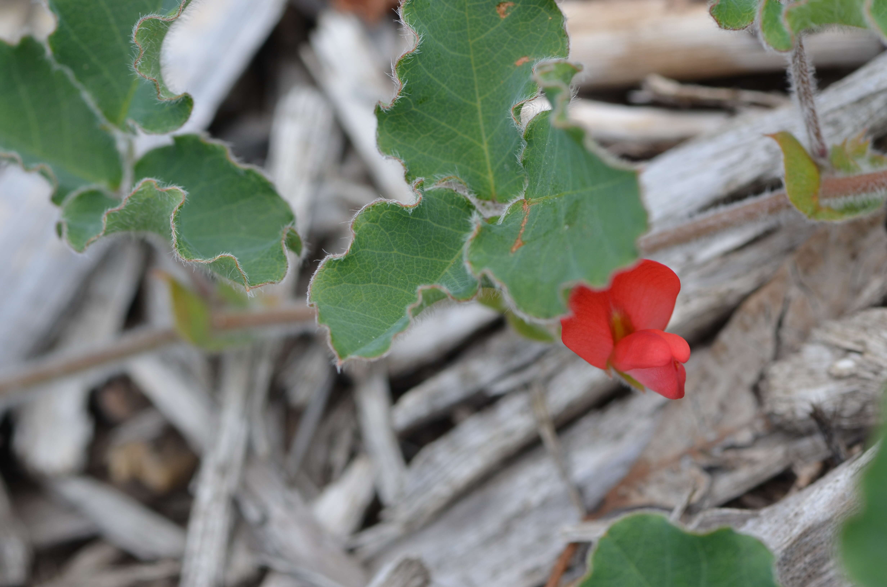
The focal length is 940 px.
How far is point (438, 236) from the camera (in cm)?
10.4
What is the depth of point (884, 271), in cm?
13.1
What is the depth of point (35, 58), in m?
0.124
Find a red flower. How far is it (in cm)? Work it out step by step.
Location: (632, 329)
Endpoints: (584, 286), (683, 395)
Span in the image = √((683 - 584)² + (395 - 286)²) = 147 px
Actual span ≈ 1.6 cm
Distance = focal length · actual span / span in the image = 940 · 1.6 / 147 = 10.2 cm
